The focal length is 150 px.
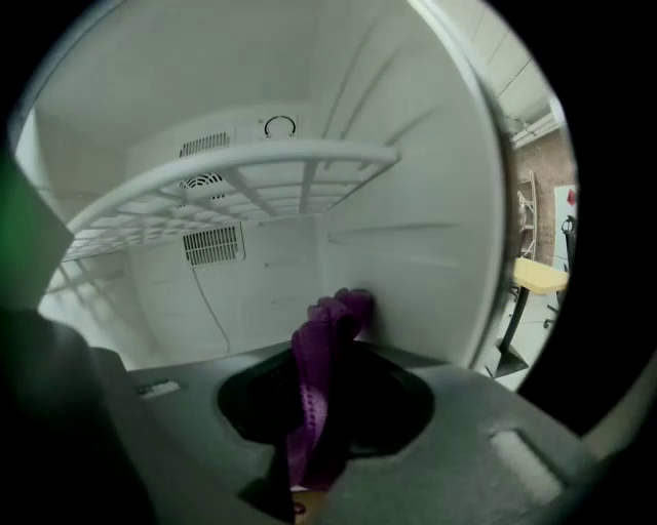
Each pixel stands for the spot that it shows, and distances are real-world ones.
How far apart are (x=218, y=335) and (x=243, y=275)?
11.8cm

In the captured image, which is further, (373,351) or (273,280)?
(273,280)

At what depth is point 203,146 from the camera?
0.519 feet

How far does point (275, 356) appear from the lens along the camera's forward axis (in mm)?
70

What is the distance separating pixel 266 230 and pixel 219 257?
8.2 centimetres

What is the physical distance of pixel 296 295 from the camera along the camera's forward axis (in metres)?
0.230

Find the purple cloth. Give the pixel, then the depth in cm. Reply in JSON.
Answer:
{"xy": [325, 338], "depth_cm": 7.9}

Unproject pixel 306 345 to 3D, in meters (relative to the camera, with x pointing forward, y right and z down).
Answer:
(0.075, -0.012, 0.042)

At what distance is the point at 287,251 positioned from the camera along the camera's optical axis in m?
0.219

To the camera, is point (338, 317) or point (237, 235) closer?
point (338, 317)

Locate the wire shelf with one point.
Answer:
(235,169)

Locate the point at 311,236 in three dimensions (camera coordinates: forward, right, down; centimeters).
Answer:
(22.3, -2.7, -4.1)

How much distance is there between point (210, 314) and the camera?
0.673 feet

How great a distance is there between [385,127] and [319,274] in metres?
0.197

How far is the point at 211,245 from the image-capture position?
0.635ft

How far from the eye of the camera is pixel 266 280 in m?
0.217

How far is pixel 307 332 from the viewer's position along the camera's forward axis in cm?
7.9

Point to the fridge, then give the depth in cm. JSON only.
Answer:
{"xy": [257, 268], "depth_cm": 21.2}

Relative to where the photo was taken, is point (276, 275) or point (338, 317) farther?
point (276, 275)
